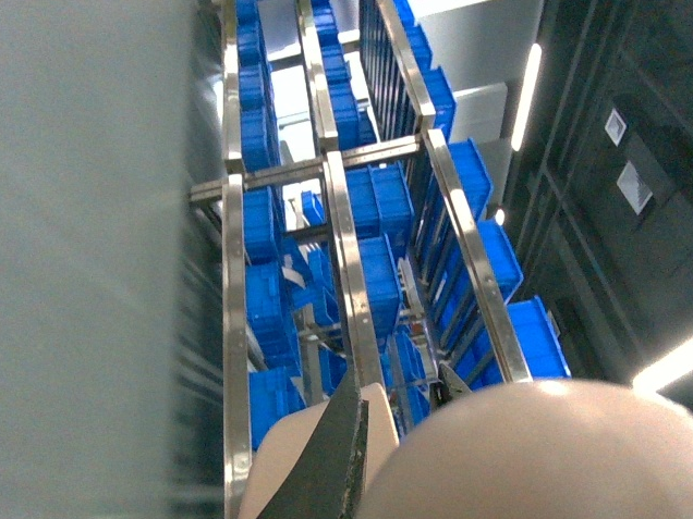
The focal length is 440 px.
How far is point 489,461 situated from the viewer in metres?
0.06

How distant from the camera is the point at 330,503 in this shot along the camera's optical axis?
66mm

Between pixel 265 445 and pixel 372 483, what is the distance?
0.07 meters

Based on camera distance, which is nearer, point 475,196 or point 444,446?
point 444,446

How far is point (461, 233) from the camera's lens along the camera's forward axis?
1.95 metres

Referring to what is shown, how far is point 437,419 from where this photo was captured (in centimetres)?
7.6

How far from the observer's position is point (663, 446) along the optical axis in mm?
57

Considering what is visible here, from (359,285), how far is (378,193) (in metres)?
0.55

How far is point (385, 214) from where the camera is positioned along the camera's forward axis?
7.062 feet

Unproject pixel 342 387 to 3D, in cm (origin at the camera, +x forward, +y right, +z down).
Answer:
(9.5, -0.1, 2.8)

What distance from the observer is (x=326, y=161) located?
2345 mm

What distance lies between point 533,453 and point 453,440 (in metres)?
0.01

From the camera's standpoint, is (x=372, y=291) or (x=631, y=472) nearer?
(x=631, y=472)

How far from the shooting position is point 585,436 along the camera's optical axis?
61mm

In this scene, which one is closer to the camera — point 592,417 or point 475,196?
point 592,417

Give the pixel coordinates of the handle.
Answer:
(298, 455)

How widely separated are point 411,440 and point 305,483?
0.02 meters

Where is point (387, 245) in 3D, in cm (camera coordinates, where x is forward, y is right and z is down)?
(204.7, 19.2, -6.6)
